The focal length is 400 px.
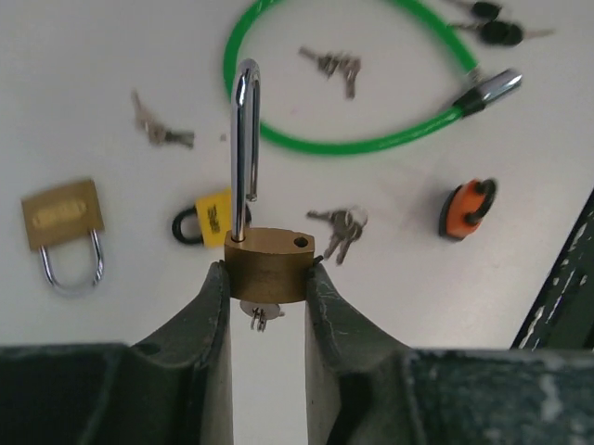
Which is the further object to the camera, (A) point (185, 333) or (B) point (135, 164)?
(B) point (135, 164)

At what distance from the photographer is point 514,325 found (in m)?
0.332

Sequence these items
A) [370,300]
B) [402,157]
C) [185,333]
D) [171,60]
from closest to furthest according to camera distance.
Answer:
1. [185,333]
2. [370,300]
3. [402,157]
4. [171,60]

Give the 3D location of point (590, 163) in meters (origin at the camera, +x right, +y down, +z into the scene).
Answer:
(0.254, -0.051, 0.355)

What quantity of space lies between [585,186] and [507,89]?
0.107 m

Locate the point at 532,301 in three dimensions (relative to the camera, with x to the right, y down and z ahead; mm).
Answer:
(193, 65, 335)

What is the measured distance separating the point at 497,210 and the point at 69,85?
1.379 feet

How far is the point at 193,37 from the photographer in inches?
15.34

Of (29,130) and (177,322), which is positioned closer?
(177,322)

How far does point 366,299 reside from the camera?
339 mm

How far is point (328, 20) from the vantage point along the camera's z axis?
1.271 feet

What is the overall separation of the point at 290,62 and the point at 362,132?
9.7 cm

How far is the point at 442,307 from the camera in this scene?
0.336 metres

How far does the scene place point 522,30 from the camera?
0.372m

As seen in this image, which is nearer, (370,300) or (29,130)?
(370,300)

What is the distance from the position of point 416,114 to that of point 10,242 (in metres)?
0.394

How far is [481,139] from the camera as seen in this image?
14.23 inches

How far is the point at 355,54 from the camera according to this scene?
1.248 ft

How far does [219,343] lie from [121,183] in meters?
0.331

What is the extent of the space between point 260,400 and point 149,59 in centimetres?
33.4

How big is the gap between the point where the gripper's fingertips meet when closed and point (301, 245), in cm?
1.5

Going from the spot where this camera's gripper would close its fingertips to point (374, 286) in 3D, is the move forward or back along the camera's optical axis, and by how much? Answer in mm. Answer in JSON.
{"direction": "forward", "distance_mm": 192}

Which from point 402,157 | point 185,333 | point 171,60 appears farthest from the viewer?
point 171,60

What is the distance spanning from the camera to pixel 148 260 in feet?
1.149

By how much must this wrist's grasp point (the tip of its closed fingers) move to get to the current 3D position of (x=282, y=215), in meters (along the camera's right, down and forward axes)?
(-0.004, -0.024, 0.205)

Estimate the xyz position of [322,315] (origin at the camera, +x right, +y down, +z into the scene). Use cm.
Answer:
(0.6, 2.2, 9.4)

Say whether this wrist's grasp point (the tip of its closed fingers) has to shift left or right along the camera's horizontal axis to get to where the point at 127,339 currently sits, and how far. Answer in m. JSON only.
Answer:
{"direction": "left", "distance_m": 0.138}
